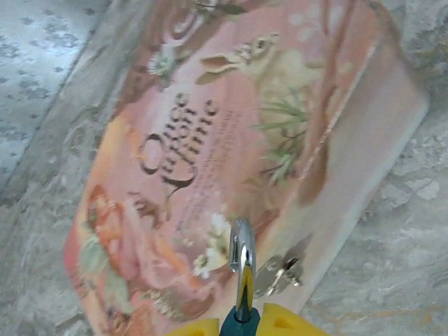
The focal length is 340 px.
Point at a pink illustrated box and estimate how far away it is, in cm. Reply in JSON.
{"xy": [271, 113], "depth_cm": 15.6}
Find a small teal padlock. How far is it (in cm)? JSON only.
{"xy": [238, 329], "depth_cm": 8.0}
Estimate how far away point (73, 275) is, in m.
0.273
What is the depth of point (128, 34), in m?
0.413
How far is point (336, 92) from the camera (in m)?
0.136
